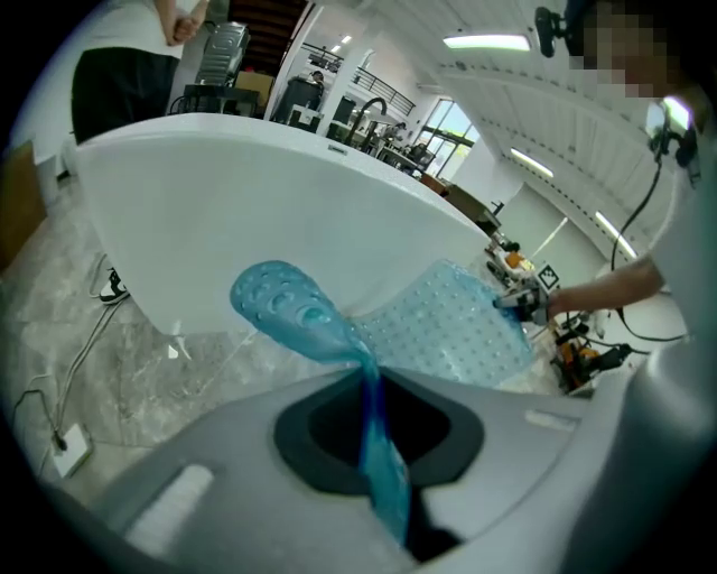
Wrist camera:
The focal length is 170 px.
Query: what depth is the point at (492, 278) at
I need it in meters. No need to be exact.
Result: Roughly 3.18 m from the viewpoint.
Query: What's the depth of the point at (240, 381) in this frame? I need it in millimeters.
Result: Around 448 mm.
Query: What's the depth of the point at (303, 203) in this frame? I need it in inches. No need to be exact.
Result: Maybe 13 in.
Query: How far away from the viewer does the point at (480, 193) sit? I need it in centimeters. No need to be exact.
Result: 548 cm from the camera.
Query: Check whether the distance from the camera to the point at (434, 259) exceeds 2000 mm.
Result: No.
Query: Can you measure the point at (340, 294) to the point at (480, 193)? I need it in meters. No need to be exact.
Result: They're about 7.67 m apart.
